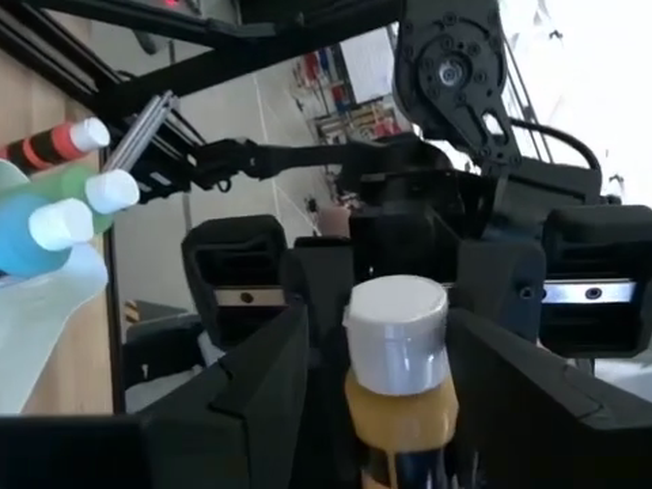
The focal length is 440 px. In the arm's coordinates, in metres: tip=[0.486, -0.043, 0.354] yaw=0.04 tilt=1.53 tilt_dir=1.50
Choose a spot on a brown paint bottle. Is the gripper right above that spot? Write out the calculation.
Brown paint bottle: pixel (402, 400)
Going straight down, the gripper lands at: (355, 332)
Offset right in the image ~ 0.017 m
Offset up in the image ~ -0.010 m
Image right, in the arm's axes = (cos(yaw), sin(yaw)) = (cos(0.04), sin(0.04)) = (0.999, 0.040)
Image up, in the arm's axes = (-sin(yaw), cos(yaw)) = (-0.040, 0.999)
Move = offset right * image right + offset up * image up = 0.017 * (0.999, 0.040) + (-0.010) * (-0.040, 0.999) = (0.017, -0.009) m
New position = tip + move = (0.486, -0.043) + (0.017, -0.009) = (0.503, -0.052) m
Distance to move = sqrt(0.017**2 + (-0.009)**2) = 0.019 m
Lined up (within 0.02 m)? 0.019 < 0.02, so yes
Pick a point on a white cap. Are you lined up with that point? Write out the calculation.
White cap: pixel (398, 303)
Going straight down, the gripper lands at: (355, 332)
Offset right in the image ~ -0.003 m
Offset up in the image ~ 0.002 m
Image right, in the arm's axes = (cos(yaw), sin(yaw)) = (cos(0.04), sin(0.04)) = (0.999, 0.040)
Image up, in the arm's axes = (-sin(yaw), cos(yaw)) = (-0.040, 0.999)
Move = offset right * image right + offset up * image up = -0.003 * (0.999, 0.040) + 0.002 * (-0.040, 0.999) = (-0.003, 0.002) m
New position = tip + move = (0.486, -0.043) + (-0.003, 0.002) = (0.483, -0.041) m
Distance to move = sqrt((-0.003)**2 + 0.002**2) = 0.004 m
Lined up (within 0.02 m)? 0.004 < 0.02, so yes
